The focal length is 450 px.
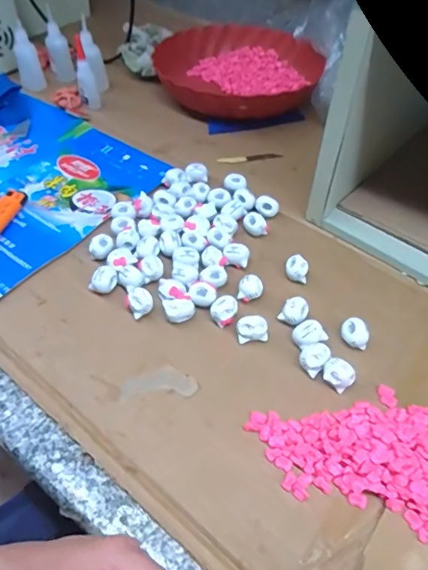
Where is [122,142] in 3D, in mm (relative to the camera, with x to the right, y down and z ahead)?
(-117, -183, 580)

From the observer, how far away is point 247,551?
0.291 meters

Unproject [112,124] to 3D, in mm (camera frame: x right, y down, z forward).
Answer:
(-139, -219, 615)

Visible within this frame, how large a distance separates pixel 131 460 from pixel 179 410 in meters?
0.051

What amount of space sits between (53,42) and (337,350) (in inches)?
23.22

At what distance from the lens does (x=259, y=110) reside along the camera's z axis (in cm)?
59.0

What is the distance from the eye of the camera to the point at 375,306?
41.7 centimetres

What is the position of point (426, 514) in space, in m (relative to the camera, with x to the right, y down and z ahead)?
(0.141, 0.151, 0.297)

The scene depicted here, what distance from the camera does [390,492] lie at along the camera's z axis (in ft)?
0.998

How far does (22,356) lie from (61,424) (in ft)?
0.239

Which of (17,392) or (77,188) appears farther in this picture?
(77,188)

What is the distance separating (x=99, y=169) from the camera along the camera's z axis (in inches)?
21.09

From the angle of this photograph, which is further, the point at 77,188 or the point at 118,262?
the point at 77,188

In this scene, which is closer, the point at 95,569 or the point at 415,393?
the point at 95,569

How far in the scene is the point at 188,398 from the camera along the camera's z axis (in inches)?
14.11

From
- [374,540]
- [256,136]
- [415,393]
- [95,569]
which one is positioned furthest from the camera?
[256,136]

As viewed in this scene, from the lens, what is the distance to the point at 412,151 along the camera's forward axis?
1.783 ft

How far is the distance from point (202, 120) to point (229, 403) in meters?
0.434

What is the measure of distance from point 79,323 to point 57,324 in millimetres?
19

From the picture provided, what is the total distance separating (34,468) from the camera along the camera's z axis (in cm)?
32.8

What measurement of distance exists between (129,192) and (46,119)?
194 mm

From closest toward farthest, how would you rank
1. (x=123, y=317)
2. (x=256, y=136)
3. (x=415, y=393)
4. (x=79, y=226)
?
(x=415, y=393) < (x=123, y=317) < (x=79, y=226) < (x=256, y=136)

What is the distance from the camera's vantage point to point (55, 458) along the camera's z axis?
33.2cm
